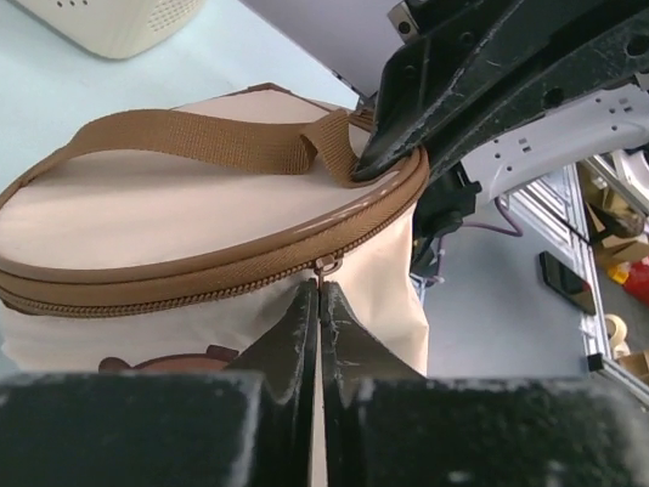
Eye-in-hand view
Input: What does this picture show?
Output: A close-up of a robot gripper at the zip of a cream bag with brown trim, while another black gripper holds the bag near its strap.
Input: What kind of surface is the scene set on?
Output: A pale, light-coloured tabletop.
Input: Check whether the surface at (x=46, y=67) lies at a greater depth than the brown webbing handle at pixel (x=210, y=136).
Output: yes
Input: If I drew a straight line from the surface at (x=368, y=277) to the slider at pixel (x=326, y=265), how long would it be (mm)? Just the number.
Output: 27
